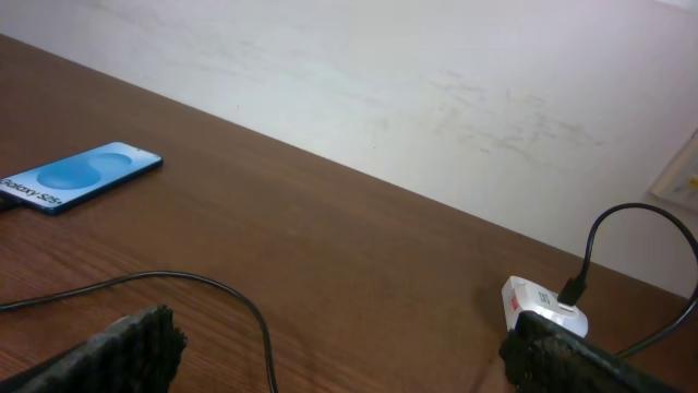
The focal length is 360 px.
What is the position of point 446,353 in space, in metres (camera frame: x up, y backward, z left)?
(-0.149, -0.332, -0.095)

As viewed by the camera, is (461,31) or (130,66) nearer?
(461,31)

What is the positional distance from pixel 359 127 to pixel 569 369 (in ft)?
1.870

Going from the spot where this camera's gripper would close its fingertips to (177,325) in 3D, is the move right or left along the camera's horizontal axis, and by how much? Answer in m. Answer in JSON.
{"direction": "left", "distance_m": 0.132}

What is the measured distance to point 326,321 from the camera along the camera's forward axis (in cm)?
32.4

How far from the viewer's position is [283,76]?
2.025 feet

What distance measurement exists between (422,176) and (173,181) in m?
0.395

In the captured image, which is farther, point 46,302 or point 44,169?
point 44,169

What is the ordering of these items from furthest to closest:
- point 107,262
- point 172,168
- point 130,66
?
point 130,66 > point 172,168 > point 107,262

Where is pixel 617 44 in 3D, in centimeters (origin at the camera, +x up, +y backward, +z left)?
(20.8, -48.3, -37.5)

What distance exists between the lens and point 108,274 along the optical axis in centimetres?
29.8

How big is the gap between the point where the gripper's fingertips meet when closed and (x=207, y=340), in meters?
0.223

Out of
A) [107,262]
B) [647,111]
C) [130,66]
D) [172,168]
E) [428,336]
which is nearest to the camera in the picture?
[107,262]

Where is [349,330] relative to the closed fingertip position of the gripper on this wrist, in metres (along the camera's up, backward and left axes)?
(-0.088, -0.228, -0.004)

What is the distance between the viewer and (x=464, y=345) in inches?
13.66

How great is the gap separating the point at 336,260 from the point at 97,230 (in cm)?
24.1

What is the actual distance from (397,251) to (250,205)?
0.647 feet

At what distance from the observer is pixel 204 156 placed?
0.527 meters

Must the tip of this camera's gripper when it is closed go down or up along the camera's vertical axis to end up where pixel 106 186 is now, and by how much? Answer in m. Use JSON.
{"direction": "up", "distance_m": 0.045}

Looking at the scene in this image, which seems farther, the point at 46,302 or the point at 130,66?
the point at 130,66

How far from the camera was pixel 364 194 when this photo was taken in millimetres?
572

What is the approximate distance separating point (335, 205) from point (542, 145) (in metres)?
0.342

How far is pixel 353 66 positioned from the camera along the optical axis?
0.581 meters

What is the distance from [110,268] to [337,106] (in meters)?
0.423

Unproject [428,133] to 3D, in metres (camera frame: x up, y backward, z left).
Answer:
(0.103, -0.594, -0.138)

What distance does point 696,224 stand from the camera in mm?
552

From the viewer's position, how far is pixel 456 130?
58.0cm
